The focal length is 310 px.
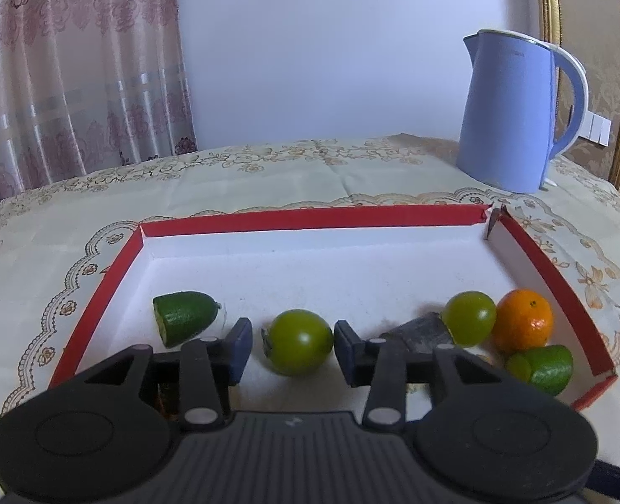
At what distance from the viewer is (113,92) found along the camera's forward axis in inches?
29.65

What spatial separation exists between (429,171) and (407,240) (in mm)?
204

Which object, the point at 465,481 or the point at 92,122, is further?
the point at 92,122

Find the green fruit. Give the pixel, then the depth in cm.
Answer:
(298,341), 13.8 cm

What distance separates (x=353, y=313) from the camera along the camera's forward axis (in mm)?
197

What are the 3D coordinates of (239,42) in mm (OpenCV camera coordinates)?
(-234, -723, 882)

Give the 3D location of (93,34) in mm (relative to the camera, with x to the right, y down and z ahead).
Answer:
(-613, -630, 568)

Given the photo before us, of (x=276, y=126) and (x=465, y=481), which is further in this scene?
(x=276, y=126)

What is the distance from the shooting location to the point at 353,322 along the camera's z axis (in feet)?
0.63

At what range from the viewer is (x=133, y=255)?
8.47 inches

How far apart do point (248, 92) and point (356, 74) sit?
1.258ft

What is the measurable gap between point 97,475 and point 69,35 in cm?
97.4

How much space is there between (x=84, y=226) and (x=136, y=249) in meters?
0.15

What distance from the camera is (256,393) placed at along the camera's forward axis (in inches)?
5.96

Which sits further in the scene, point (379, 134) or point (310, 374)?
point (379, 134)

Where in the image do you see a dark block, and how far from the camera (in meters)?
[421, 332], 0.142 meters

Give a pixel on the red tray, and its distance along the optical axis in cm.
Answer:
[310, 218], 24.2 cm

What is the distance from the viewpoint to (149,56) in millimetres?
844

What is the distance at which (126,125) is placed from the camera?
0.86m

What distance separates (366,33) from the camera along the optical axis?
2.597ft
